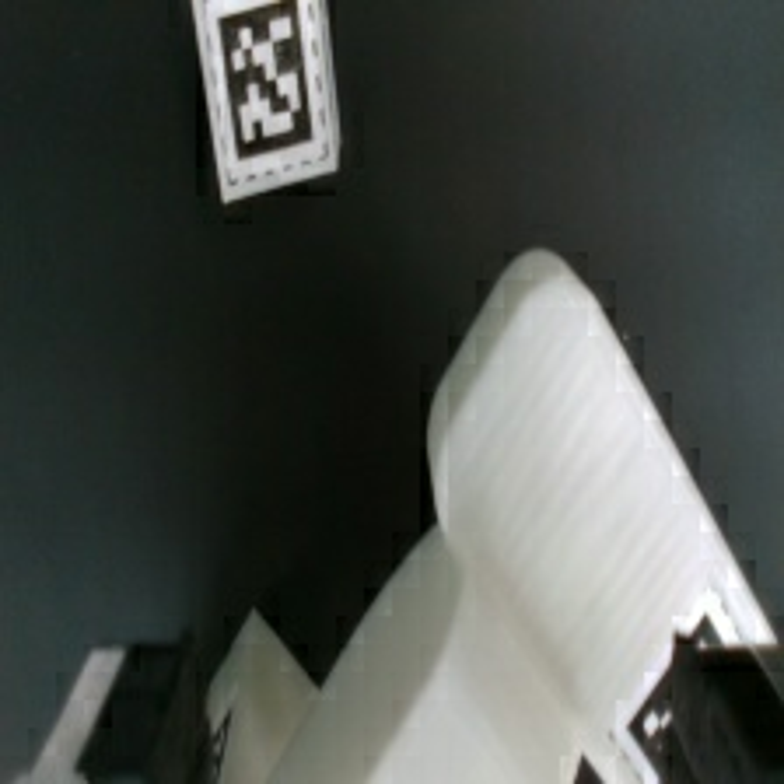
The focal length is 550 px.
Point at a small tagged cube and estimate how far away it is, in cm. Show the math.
Position in the image: (264, 64)
Opposite edges: (207, 101), (335, 83)
Size in the image = √((335 − 207)² + (101 − 83)²) = 129 px
Actual size ≈ 3.2 cm
Depth = focal length × actual size ÷ size in the image = 550 × 3.2 ÷ 129 = 13.6 cm
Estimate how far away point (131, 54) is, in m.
0.164
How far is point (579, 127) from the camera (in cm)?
17.7
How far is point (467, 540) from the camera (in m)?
0.098
